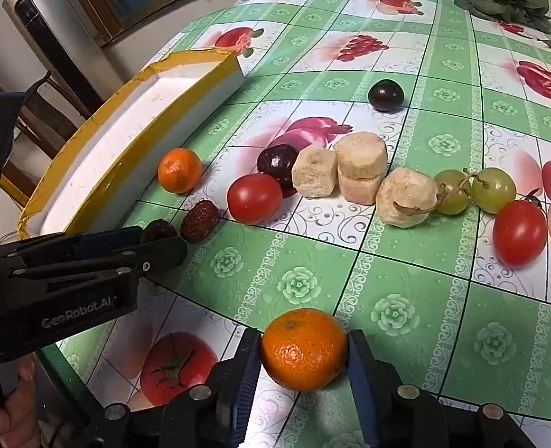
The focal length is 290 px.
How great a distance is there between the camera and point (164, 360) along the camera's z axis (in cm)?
15.0

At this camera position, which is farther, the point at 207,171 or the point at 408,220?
the point at 207,171

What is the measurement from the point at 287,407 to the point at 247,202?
0.361 ft

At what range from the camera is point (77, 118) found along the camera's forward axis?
145.8cm

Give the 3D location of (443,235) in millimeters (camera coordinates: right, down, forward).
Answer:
(89, 4, 137)

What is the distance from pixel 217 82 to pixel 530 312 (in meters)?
0.314

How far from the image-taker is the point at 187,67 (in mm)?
334

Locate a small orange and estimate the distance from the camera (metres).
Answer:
(303, 348), 0.098 metres

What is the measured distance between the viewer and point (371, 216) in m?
0.160

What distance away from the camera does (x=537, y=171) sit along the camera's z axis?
136 millimetres

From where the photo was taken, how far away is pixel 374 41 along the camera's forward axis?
295mm

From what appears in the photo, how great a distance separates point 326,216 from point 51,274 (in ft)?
0.492

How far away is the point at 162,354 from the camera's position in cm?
15.3

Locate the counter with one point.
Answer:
(507, 315)

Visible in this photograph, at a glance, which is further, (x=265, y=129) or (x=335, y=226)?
(x=265, y=129)

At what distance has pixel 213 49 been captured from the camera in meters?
0.287

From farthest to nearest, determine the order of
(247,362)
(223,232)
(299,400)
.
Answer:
(223,232)
(299,400)
(247,362)

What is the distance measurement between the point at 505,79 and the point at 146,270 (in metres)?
0.344

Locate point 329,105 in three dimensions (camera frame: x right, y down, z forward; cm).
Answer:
(4.4, -10.2, 23.3)
